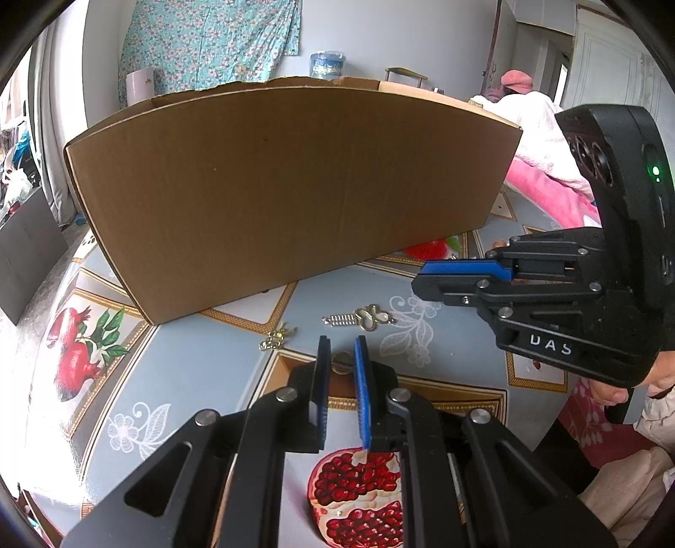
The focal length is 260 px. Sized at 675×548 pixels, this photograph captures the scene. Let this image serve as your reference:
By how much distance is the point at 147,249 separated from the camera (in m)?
0.098

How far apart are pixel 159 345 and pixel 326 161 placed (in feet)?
0.458

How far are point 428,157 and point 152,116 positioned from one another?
145mm

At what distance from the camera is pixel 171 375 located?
4.56 inches

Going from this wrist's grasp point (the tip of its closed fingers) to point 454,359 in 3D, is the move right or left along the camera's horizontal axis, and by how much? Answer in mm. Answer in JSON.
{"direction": "right", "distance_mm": 69}

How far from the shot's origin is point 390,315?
0.518ft

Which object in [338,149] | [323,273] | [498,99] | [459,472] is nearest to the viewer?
[459,472]

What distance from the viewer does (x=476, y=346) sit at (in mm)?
145

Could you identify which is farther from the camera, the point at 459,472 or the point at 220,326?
the point at 220,326

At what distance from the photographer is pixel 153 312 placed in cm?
12.5

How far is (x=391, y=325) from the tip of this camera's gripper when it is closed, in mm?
41

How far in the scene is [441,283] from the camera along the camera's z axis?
142 mm

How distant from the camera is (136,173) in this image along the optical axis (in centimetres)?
7.2

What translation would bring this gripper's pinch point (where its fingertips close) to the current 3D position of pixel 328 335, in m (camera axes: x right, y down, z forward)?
(-0.005, -0.006, 0.015)

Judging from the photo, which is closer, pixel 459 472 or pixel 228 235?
pixel 459 472

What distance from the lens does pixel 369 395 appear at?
81 millimetres

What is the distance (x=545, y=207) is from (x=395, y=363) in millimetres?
382

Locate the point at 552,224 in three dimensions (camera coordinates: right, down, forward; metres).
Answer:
(0.302, -0.084, 0.264)

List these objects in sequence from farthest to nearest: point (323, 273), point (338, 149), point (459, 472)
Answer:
point (323, 273), point (338, 149), point (459, 472)

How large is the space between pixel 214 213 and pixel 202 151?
3.1 cm

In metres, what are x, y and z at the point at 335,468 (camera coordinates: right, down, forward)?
(-0.001, 0.084, 0.096)

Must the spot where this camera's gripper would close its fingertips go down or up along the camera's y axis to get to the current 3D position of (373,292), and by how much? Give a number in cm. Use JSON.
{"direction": "up", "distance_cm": 2.9}

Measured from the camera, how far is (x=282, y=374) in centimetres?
12.6

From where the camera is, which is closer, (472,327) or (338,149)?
(338,149)

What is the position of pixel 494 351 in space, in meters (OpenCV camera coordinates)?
(0.102, 0.044, 0.143)

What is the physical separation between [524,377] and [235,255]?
192mm

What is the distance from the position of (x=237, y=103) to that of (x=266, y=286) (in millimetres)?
108
